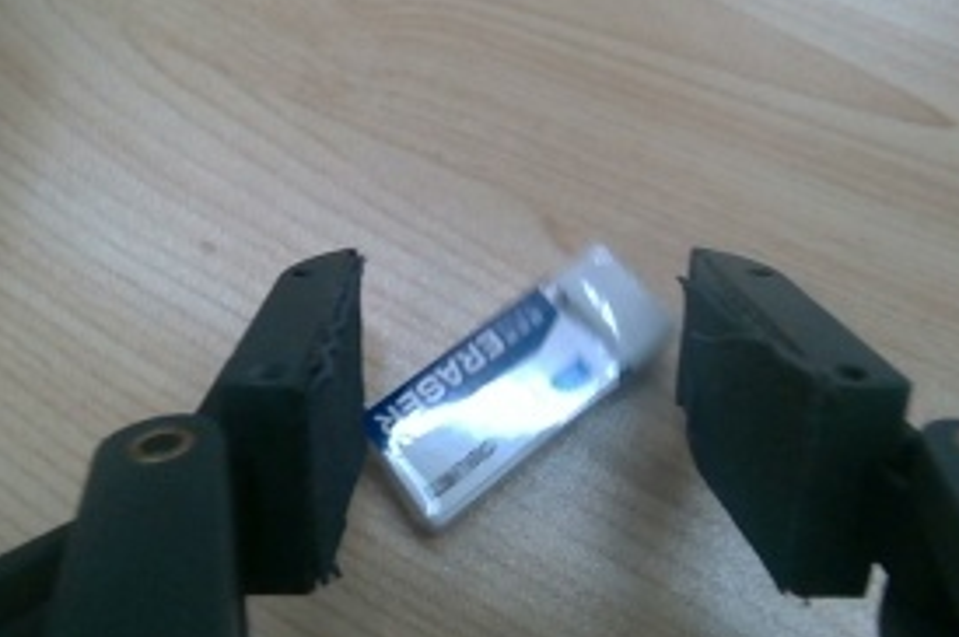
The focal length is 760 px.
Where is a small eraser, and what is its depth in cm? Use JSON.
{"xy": [512, 376], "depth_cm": 10.1}
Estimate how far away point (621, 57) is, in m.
0.14
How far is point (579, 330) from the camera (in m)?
0.10
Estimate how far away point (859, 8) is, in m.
0.14
